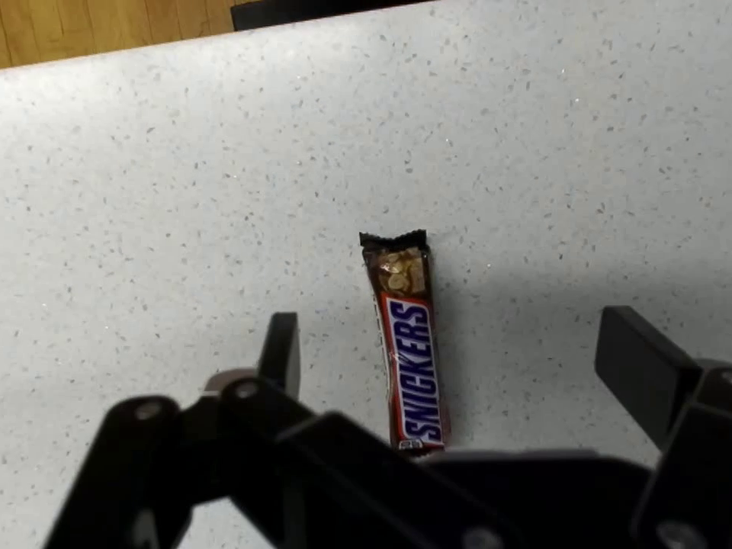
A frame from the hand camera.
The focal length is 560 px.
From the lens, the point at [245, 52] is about 273 millimetres away.
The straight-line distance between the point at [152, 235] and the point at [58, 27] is 1041 millimetres.
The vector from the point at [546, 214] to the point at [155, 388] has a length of 229 millimetres.
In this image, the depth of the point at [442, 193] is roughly 286 millimetres.
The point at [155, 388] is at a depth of 305 millimetres.
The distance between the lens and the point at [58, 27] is 1074 millimetres.
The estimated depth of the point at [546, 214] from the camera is 288 millimetres.
